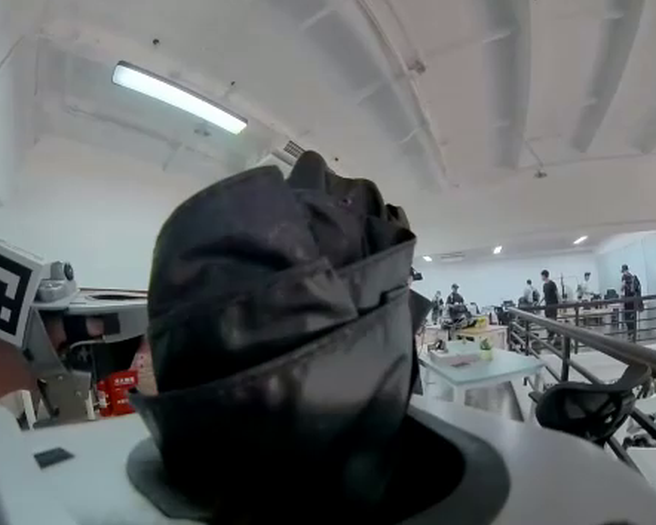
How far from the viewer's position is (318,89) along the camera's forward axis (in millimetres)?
1892

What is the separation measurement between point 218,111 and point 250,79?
54.7 cm

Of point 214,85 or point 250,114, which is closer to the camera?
point 214,85

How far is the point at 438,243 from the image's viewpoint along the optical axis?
3.784m

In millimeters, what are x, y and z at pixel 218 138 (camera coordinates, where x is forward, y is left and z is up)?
(2176, 1186, 1387)

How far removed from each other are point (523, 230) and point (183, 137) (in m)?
4.830

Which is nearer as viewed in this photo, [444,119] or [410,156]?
[444,119]

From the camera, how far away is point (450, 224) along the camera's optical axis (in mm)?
3664

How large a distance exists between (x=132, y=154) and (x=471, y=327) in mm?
4833

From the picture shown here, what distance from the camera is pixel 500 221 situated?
124.79 inches

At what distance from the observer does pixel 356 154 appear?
114.88 inches

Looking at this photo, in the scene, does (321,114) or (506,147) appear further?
(506,147)

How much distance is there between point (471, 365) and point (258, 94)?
9.513ft

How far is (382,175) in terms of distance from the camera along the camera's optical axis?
3.433m

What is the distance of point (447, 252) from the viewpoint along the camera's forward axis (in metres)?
3.689

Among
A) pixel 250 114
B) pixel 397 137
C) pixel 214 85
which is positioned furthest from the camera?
pixel 397 137

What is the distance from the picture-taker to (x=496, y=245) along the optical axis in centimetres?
320.3

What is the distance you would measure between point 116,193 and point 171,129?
893 millimetres

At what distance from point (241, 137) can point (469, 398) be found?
381.4 cm

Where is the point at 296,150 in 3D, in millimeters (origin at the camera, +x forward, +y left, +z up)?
(2045, 300, 1084)

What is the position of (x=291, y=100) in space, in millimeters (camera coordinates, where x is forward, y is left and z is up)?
(1986, 349, 1635)

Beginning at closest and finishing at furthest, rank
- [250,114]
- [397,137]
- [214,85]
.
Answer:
[214,85], [250,114], [397,137]

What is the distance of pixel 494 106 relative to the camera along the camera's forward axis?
1.981 m
